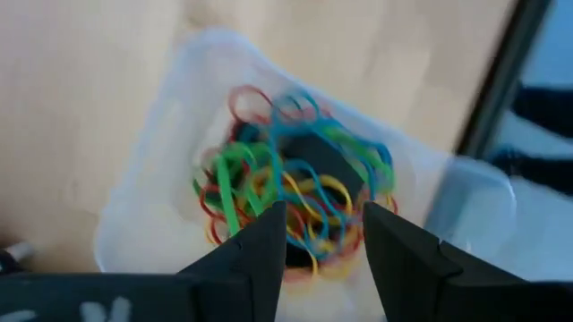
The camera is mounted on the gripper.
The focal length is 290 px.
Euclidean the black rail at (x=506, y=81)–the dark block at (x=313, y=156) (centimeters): 17.3
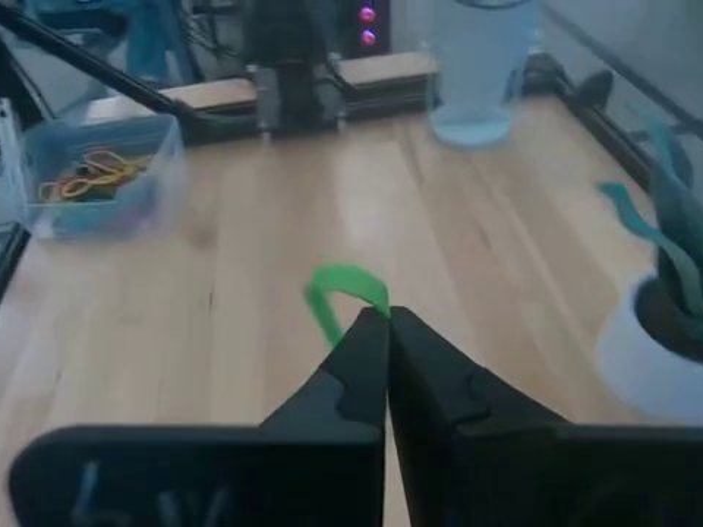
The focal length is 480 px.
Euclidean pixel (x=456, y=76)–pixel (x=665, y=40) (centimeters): 264.1
